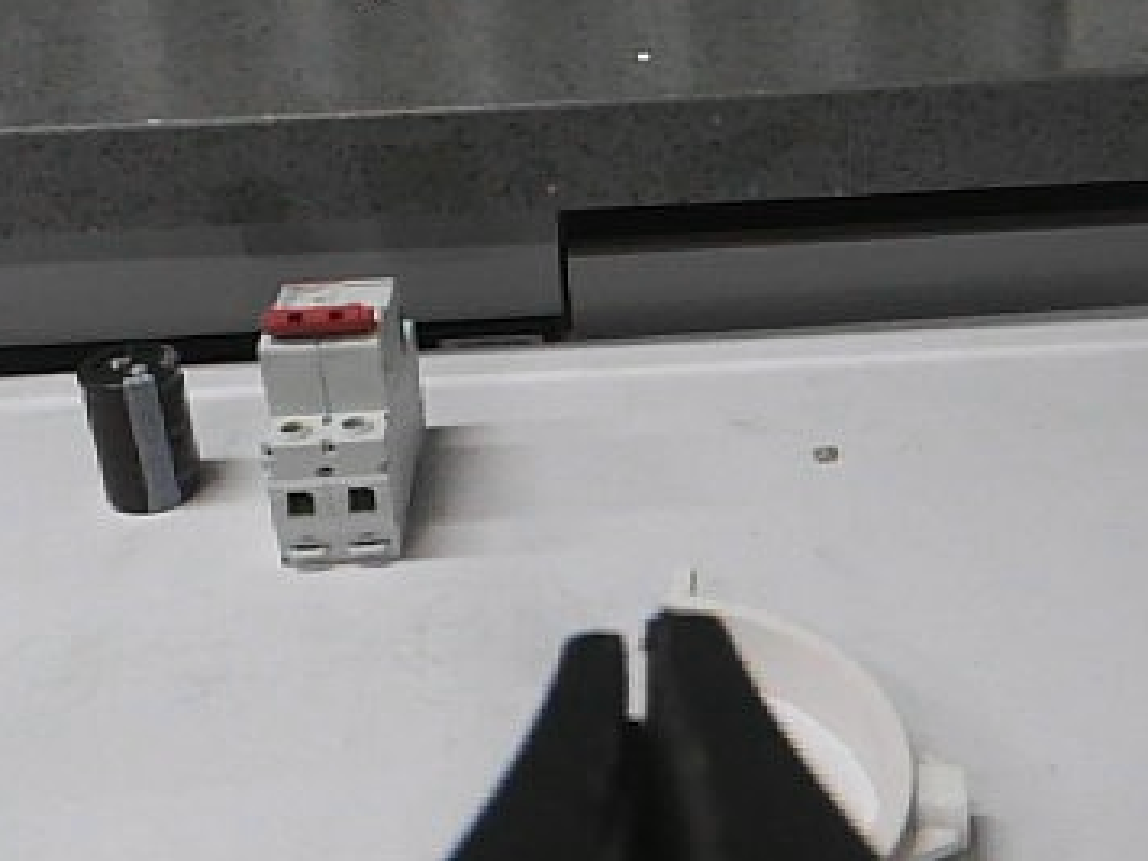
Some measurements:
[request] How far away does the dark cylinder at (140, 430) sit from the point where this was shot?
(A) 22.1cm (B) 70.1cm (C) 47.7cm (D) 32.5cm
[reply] C
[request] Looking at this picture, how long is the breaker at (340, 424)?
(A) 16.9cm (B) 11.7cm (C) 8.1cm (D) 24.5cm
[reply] C
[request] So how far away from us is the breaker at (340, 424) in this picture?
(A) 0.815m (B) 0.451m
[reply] B
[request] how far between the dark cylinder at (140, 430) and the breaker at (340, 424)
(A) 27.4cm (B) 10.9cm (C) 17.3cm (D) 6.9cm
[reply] D
